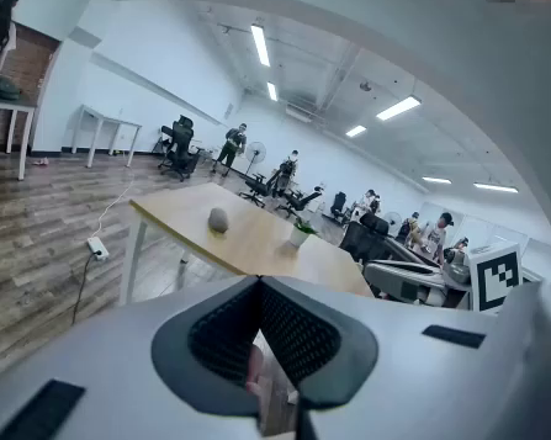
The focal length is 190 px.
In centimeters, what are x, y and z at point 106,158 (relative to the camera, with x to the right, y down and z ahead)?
(-273.2, -87.2, 219.8)

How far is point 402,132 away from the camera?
447.3 cm

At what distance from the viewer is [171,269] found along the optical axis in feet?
4.602

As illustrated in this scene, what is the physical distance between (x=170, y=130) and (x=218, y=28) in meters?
2.419

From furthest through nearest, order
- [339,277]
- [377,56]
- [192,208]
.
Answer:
1. [377,56]
2. [339,277]
3. [192,208]

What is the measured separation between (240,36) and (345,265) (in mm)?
4552

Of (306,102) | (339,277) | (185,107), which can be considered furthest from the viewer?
(306,102)

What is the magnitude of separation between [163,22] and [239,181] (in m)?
4.370

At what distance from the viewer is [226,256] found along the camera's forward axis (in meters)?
0.656

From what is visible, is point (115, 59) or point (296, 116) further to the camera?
point (296, 116)

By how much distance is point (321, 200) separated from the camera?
6.197 meters

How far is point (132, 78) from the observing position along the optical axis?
187.7 centimetres

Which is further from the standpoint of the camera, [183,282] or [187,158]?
[187,158]

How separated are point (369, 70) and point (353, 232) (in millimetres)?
3234

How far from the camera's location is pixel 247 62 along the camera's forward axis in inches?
150.71

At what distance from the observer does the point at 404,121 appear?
3849 mm

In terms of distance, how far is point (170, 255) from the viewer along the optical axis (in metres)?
1.513

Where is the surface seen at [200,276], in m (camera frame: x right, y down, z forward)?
(-0.624, 0.497, 1.506)

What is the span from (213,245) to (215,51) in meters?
4.750

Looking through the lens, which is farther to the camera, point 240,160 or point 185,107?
point 240,160

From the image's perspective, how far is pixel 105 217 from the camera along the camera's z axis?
4.444 ft

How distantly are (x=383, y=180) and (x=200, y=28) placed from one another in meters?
6.811

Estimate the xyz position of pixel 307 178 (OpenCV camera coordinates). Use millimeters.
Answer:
(1101, -1403, 6127)
